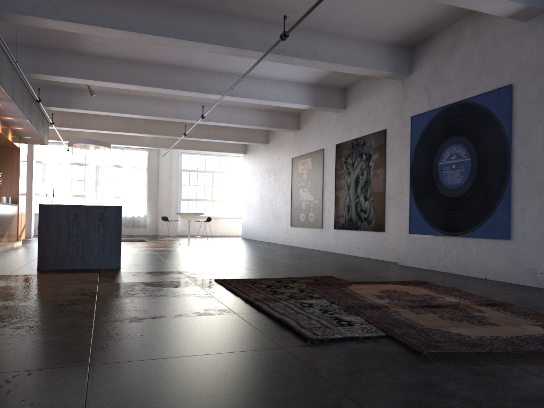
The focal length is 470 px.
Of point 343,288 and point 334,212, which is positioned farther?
point 334,212

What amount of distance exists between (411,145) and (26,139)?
9.58 m

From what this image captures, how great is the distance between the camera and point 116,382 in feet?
7.42

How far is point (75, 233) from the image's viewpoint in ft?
23.0

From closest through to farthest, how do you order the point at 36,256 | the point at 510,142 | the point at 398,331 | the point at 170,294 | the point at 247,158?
the point at 398,331, the point at 170,294, the point at 510,142, the point at 36,256, the point at 247,158

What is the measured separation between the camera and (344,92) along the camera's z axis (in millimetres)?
11311

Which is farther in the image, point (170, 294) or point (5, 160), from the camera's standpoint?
point (5, 160)

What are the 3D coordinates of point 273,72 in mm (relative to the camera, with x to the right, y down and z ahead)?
(-395, -3059, 10151)

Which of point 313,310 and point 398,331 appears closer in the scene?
point 398,331

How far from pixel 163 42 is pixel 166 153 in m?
12.0

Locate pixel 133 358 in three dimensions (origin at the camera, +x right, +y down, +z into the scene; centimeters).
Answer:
(-89, 81, 266)

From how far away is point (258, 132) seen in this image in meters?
16.6

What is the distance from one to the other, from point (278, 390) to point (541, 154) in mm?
5181

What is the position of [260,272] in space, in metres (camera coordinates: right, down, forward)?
(-0.47, 0.87, 7.01)

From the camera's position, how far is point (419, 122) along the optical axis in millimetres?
8247

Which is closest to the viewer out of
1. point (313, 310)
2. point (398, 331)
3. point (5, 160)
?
point (398, 331)

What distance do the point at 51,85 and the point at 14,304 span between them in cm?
898

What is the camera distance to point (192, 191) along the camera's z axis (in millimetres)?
21576

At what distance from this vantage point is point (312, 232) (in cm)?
1297

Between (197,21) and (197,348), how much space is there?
5742 mm

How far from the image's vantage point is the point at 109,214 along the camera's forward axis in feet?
23.6

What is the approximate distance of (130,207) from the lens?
2016 centimetres

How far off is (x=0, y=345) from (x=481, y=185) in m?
6.17
